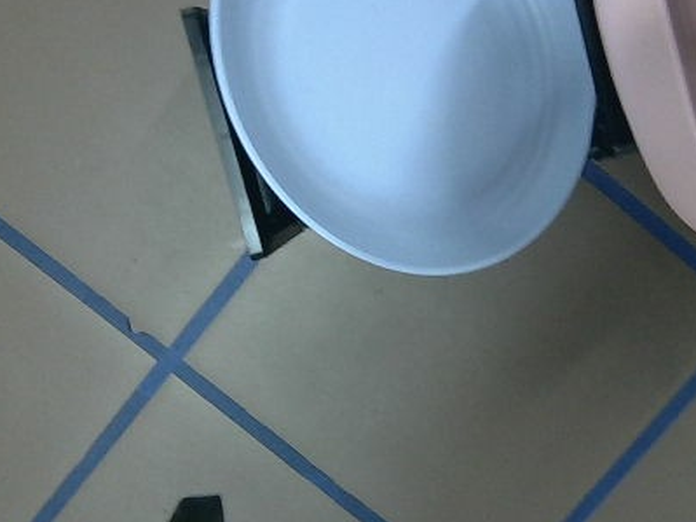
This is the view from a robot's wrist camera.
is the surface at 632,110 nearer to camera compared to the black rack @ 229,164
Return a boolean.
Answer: True
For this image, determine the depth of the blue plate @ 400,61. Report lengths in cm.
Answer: Around 39.0 cm.
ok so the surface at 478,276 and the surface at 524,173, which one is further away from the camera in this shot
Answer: The surface at 478,276.
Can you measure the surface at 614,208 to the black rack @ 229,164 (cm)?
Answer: Around 21.6 cm.
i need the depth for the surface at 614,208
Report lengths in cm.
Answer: Around 44.6 cm.
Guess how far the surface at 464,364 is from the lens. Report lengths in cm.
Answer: Around 46.9 cm.
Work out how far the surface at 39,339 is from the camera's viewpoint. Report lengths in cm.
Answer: Around 48.4 cm.
